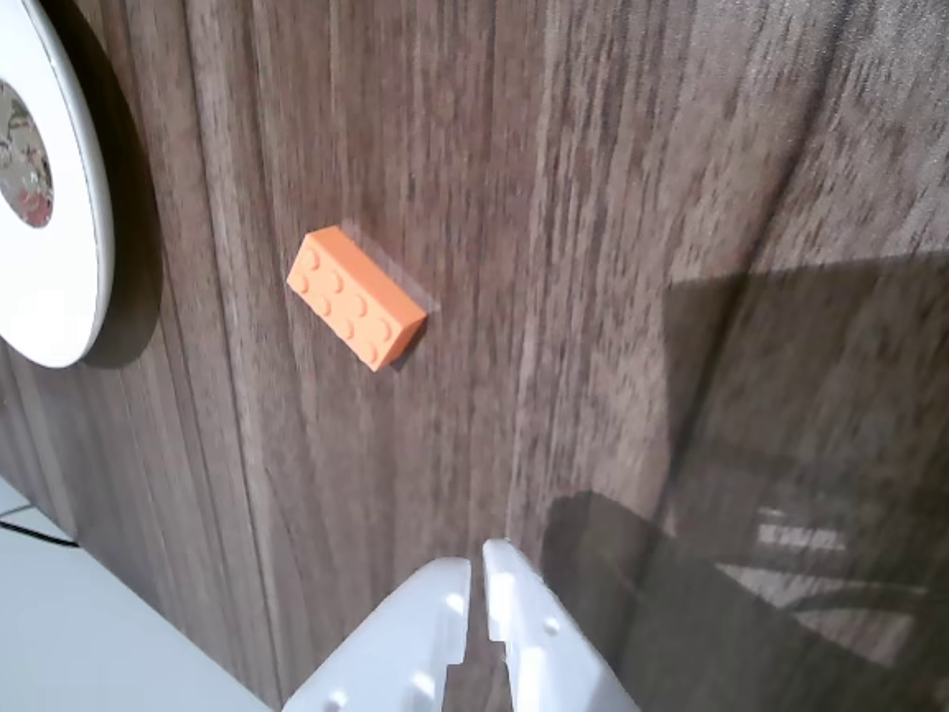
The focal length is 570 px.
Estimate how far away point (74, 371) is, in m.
0.291
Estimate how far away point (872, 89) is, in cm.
7.9
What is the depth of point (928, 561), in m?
0.094
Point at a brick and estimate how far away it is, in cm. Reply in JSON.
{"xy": [358, 299], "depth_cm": 13.8}
